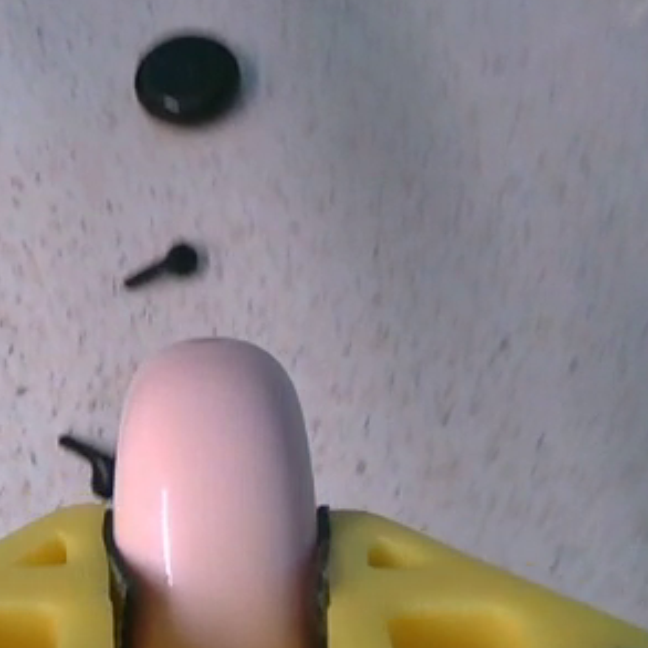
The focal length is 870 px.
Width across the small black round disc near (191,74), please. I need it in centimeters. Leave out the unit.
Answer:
4.7
